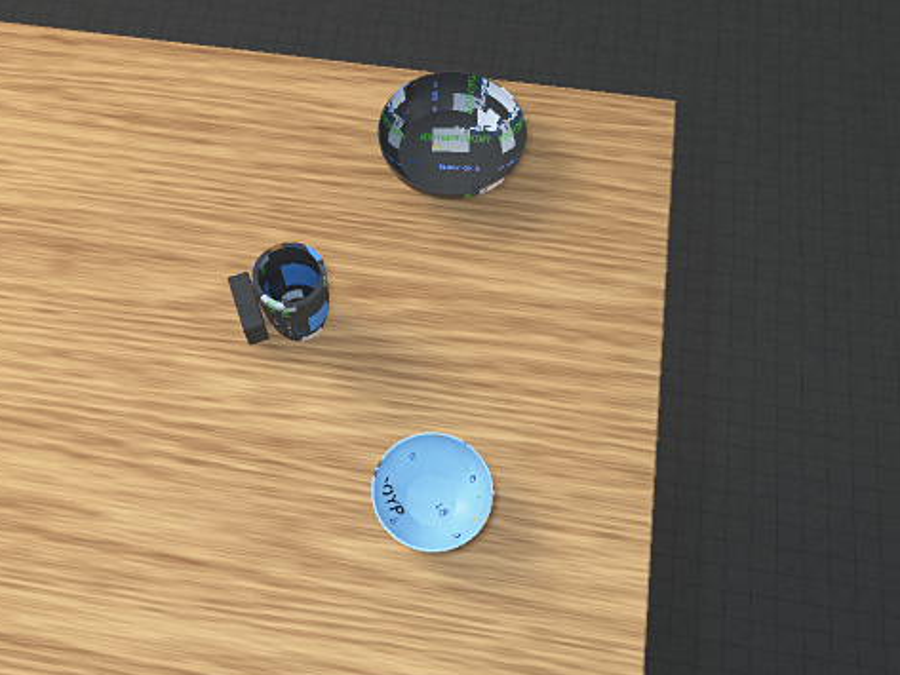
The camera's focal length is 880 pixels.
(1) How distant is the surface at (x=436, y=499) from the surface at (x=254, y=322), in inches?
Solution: 8.2
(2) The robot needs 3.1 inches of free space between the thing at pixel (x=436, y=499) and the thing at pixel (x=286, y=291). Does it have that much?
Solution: Yep
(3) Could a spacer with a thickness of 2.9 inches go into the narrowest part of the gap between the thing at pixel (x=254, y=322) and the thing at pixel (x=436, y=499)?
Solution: Yep
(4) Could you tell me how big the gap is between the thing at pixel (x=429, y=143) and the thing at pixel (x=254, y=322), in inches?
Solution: 6.1
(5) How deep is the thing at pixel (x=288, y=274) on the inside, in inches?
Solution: 3.0
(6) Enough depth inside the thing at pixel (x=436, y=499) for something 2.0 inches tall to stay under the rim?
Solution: Nope
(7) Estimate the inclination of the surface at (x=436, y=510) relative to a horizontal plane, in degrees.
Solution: 0
